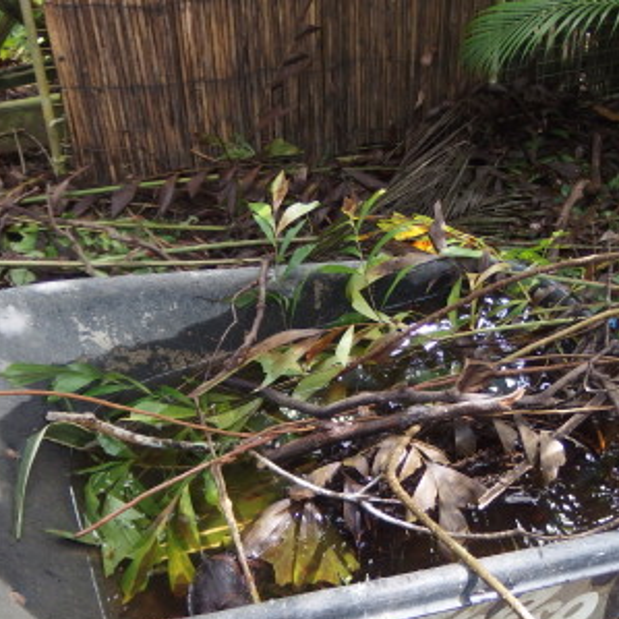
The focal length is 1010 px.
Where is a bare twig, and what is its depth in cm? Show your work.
Location: (392, 423)
Opposite edges: (268, 454), (522, 396)
Apparent size = sqrt((522 - 268)^2 + (454 - 396)^2) = 261 px
Real size ≈ 26.1 cm
Depth = focal length * real size / apparent size = 1010 * 26.1 / 261 = 101.0 cm
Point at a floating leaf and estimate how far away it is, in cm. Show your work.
Location: (25, 477)
Opposite edges: (15, 535), (36, 431)
Apparent size = sqrt((36 - 15)^2 + (535 - 431)^2) = 106 px
Real size ≈ 10.0 cm
Depth = focal length * real size / apparent size = 1010 * 10.0 / 106 = 95.3 cm
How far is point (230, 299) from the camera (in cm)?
113.5
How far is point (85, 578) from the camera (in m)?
0.971
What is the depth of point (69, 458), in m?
1.071
